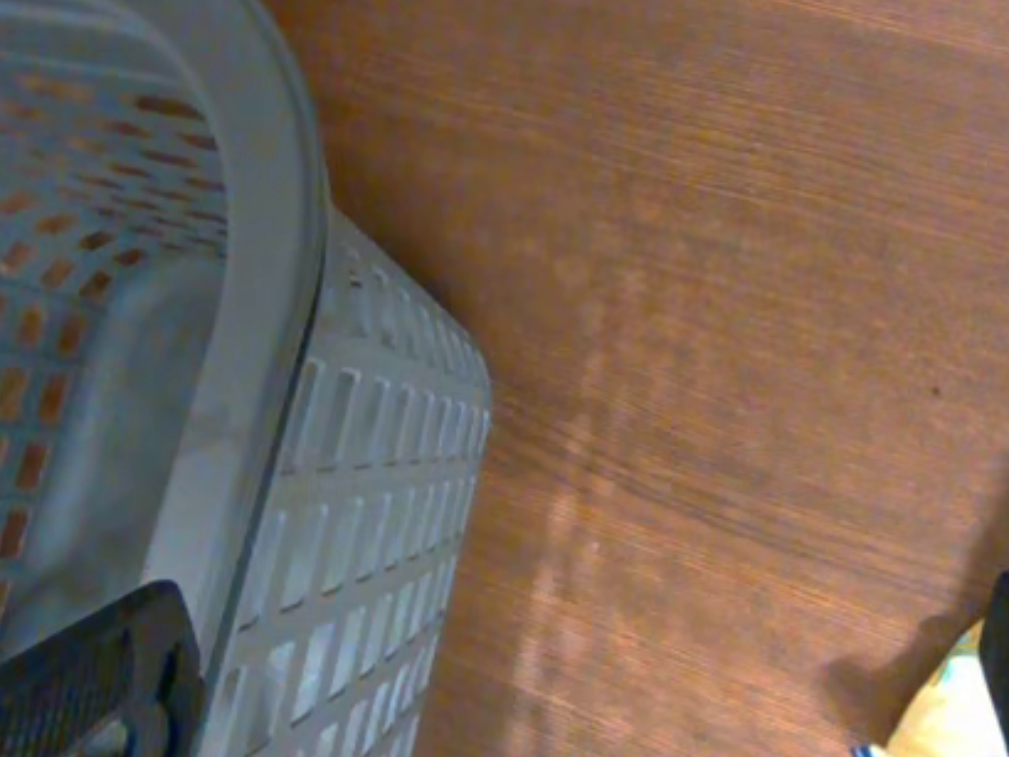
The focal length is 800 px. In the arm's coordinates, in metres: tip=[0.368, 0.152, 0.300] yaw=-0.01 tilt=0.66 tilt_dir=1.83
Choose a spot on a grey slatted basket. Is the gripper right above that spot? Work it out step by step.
Grey slatted basket: at (80, 242)
Spot straight below the gripper: (718, 519)
Offset right in the picture: about -0.301 m
Offset up in the picture: about 0.128 m
Picture right, in the arm's axes = (cos(yaw), sin(yaw)) = (cos(-0.01), sin(-0.01)) = (1.000, -0.010)
Picture up, in the arm's axes = (-sin(yaw), cos(yaw)) = (0.010, 1.000)
Move = offset right * picture right + offset up * picture up = -0.301 * (1.000, -0.010) + 0.128 * (0.010, 1.000) = (-0.300, 0.131) m
Goal = tip + move = (0.368, 0.152) + (-0.300, 0.131) = (0.068, 0.283) m
Distance to move = sqrt((-0.300)^2 + 0.131^2) = 0.327 m
Lined up (within 0.02 m)? 0.327 >= 0.02, so no
